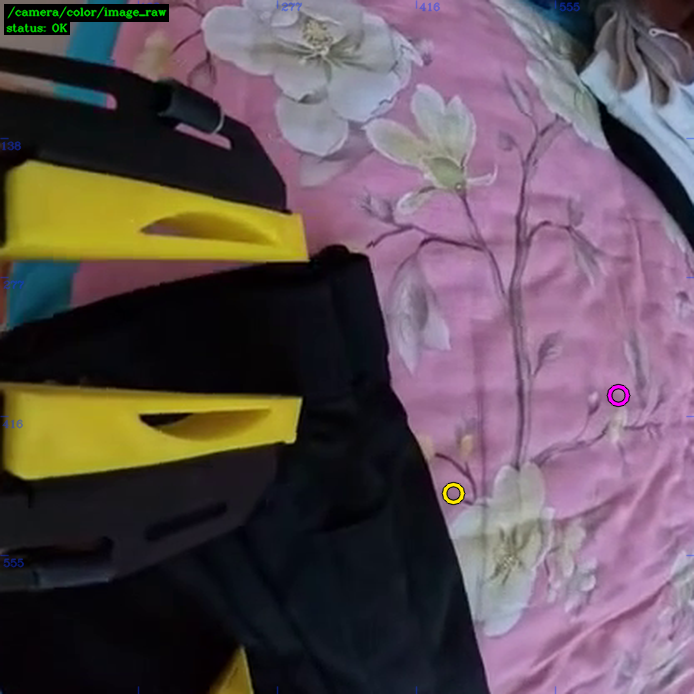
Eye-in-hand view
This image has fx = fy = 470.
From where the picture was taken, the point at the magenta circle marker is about 38.4 cm away.
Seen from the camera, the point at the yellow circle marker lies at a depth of 30.2 cm.
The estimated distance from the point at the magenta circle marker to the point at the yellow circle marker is 19.7 cm.
